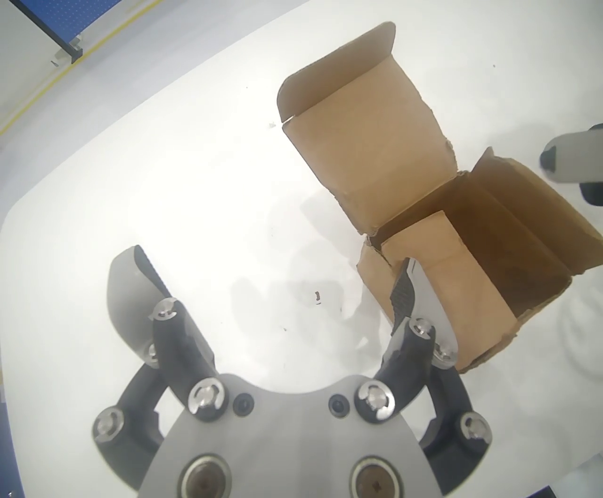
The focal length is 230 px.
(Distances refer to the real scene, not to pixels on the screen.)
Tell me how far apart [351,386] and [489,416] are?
18.9 cm

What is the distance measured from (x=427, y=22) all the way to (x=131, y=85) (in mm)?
2288

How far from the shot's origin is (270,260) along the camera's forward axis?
232 millimetres

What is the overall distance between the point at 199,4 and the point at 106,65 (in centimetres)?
102.1

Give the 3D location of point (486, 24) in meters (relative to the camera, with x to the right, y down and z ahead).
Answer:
(0.236, -0.273, 0.236)

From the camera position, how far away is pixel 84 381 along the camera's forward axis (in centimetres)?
25.5

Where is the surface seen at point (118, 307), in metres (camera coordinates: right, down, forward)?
(-0.058, 0.019, 0.073)

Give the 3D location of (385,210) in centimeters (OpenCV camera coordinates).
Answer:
(5.3, -2.2, 12.7)

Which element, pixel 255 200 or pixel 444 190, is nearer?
pixel 444 190

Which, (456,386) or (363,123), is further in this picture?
(363,123)

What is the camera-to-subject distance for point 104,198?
318mm

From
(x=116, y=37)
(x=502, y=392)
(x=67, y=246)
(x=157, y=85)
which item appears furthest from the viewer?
(x=116, y=37)

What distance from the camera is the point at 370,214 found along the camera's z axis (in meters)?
0.127

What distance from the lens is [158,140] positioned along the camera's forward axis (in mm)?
317

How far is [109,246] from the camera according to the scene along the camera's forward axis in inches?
11.53

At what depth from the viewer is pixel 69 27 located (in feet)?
6.354

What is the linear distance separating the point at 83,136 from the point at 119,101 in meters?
0.407

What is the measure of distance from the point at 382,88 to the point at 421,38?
0.768ft

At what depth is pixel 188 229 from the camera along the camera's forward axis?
0.266 meters

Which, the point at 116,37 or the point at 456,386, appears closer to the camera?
the point at 456,386

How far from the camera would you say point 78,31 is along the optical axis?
200.1cm

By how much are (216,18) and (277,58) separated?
2.122 m

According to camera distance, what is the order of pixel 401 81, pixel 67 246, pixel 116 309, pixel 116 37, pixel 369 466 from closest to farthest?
1. pixel 369 466
2. pixel 116 309
3. pixel 401 81
4. pixel 67 246
5. pixel 116 37
